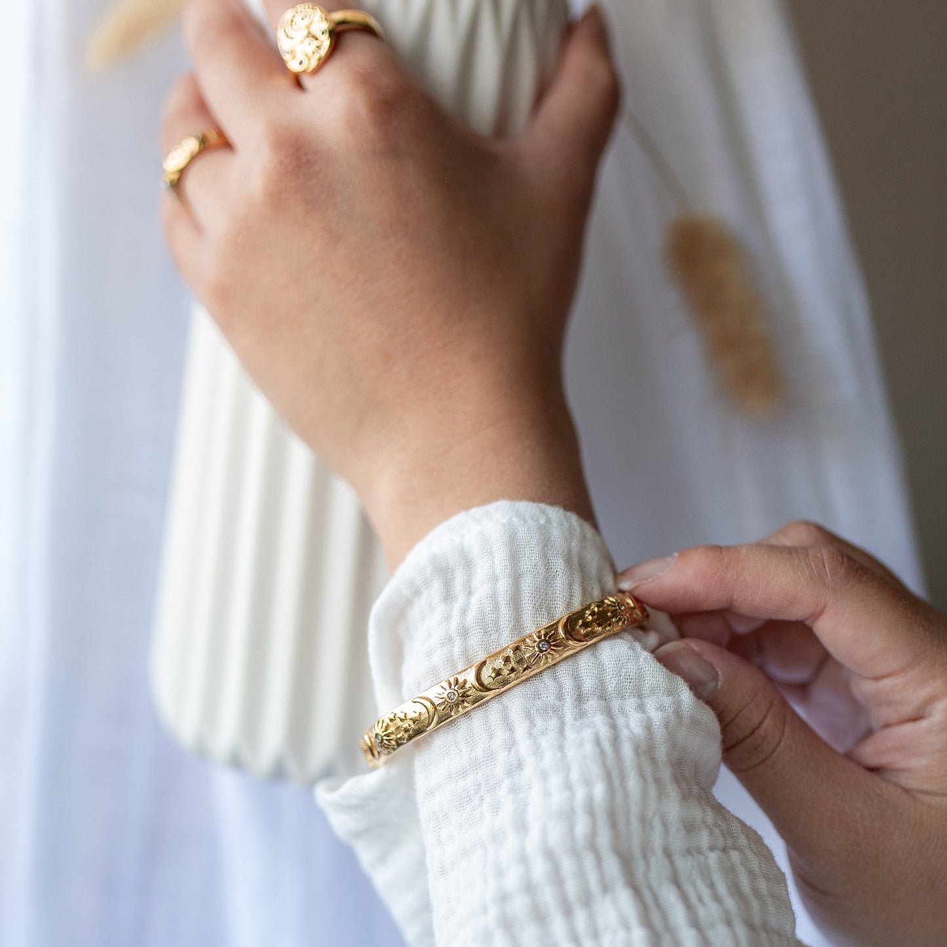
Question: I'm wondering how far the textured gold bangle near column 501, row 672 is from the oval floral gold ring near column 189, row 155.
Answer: Somewhere around 0.148 meters.

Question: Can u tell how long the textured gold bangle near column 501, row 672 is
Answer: About 0.063 meters.

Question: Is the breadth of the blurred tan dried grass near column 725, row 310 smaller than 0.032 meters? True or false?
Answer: True

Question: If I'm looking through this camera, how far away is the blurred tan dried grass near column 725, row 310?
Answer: Its depth is about 0.406 meters.

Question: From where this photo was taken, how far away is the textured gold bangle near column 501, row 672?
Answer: Its depth is about 0.273 meters.

